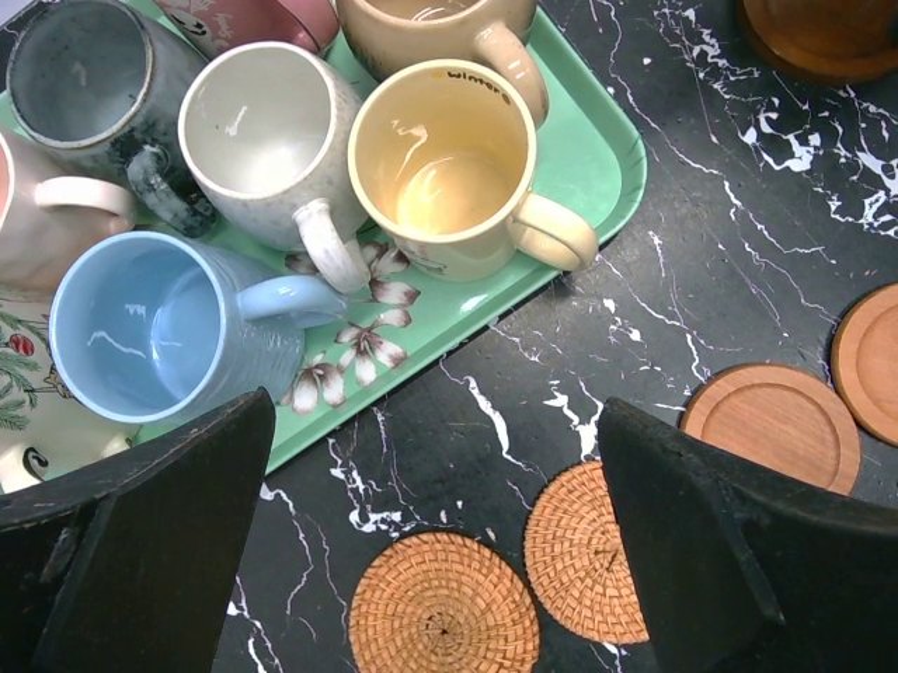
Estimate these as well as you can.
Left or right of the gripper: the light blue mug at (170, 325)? Left.
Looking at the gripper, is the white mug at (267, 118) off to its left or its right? Left.
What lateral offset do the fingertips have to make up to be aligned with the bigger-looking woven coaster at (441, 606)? Right 0.3 centimeters.
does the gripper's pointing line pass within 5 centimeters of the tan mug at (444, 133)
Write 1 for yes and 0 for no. 1
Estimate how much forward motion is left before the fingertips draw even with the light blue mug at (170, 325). 13.9 centimeters.
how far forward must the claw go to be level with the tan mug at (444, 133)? 18.6 centimeters.
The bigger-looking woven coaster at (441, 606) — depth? 30.8 centimeters.
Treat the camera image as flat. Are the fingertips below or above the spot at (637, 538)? Above.
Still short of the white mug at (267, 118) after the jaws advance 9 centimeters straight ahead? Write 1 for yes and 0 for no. 1
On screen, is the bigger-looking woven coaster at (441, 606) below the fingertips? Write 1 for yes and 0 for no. 1.
